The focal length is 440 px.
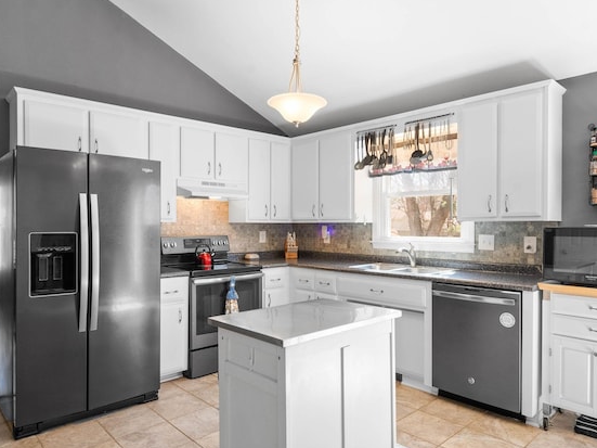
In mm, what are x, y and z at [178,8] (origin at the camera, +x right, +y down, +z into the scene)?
(-1007, -1804, 3638)

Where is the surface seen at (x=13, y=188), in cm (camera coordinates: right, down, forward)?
(-176, -22, 265)

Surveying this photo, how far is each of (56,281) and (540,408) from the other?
3.24m

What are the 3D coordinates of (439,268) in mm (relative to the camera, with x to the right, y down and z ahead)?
(1235, 390, 3863)

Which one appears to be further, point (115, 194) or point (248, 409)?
point (115, 194)

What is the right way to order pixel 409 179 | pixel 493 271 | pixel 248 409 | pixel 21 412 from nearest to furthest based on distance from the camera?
pixel 248 409
pixel 21 412
pixel 493 271
pixel 409 179

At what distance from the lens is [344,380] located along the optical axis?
1901mm

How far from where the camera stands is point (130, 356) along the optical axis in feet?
10.1

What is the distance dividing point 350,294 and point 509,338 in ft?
4.40

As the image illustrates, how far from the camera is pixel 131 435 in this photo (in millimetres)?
2732

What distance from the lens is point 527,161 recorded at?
10.3 feet

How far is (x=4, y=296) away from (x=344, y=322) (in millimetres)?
2378

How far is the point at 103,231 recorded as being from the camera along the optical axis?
9.68ft

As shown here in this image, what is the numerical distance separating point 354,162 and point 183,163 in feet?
5.35

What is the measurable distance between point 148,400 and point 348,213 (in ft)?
7.88

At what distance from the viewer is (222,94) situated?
4.58 meters

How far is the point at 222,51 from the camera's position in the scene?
4043mm

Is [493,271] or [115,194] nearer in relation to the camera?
[115,194]

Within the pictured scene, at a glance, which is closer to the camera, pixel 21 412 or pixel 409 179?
pixel 21 412

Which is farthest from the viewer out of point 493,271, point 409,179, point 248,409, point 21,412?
point 409,179

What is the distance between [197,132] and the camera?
408cm

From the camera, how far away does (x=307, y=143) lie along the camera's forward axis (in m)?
4.70

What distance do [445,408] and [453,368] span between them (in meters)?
0.28
